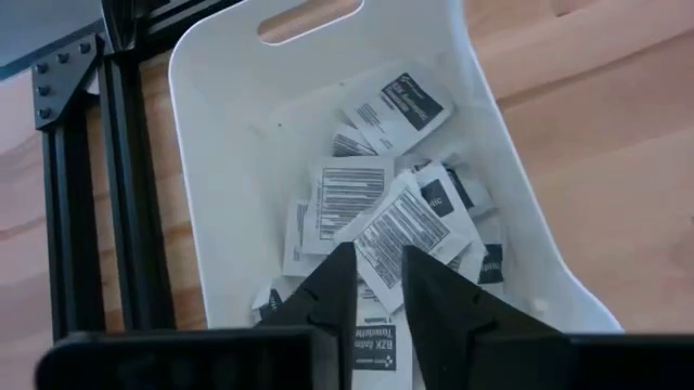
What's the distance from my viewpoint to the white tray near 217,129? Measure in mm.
191 millimeters
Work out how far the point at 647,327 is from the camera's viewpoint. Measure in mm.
170 millimeters
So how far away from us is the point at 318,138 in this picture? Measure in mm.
225 millimeters
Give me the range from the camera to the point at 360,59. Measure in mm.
214 millimeters
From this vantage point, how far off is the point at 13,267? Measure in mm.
270 millimeters
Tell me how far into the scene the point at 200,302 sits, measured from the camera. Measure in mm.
229 millimeters
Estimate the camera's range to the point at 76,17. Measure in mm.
297 millimeters
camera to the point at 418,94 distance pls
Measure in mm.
212 millimeters
